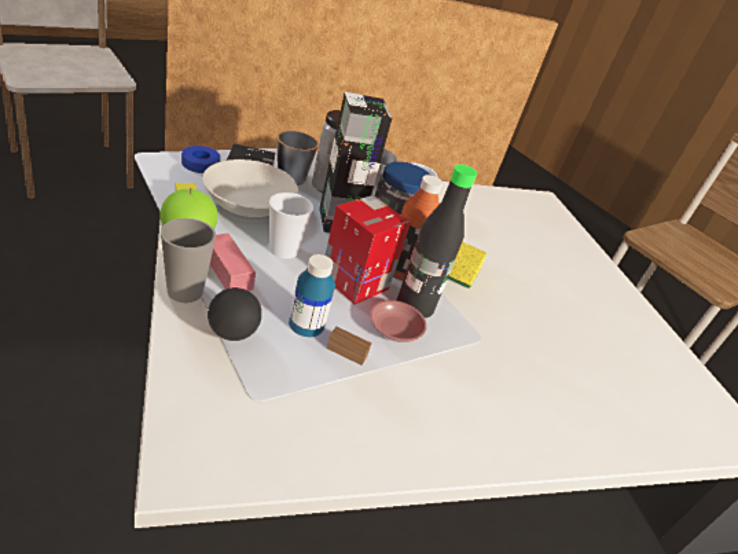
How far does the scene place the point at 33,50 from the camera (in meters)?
2.26

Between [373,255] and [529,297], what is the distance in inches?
12.58

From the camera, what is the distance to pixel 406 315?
2.760 feet

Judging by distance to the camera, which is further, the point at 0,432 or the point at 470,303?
the point at 0,432

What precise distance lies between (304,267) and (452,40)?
73.6 cm

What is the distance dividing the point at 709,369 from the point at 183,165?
7.602 feet

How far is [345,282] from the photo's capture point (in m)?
0.84

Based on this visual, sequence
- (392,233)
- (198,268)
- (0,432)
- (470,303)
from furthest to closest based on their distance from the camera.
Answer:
(0,432) > (470,303) > (392,233) > (198,268)

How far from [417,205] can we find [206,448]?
44.4 cm

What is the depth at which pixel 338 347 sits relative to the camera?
75.1 centimetres

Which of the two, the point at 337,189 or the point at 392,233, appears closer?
the point at 392,233

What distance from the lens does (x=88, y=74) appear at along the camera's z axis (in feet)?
7.22

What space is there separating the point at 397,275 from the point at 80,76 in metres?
1.86

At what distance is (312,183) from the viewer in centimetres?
107.8

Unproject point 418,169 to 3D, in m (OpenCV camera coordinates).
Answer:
(0.082, -0.177, 0.959)

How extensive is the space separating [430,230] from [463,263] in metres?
0.17

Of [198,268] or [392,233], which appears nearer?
[198,268]

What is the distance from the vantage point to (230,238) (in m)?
0.84

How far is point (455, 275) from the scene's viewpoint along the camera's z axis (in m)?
0.94

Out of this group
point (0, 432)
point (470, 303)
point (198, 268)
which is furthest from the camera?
point (0, 432)

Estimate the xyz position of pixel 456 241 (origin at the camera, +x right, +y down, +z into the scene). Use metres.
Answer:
(0.118, -0.048, 0.778)

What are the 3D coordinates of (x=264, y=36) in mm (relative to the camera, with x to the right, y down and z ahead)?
(-221, -508, 1220)

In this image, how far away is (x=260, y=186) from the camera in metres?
1.02
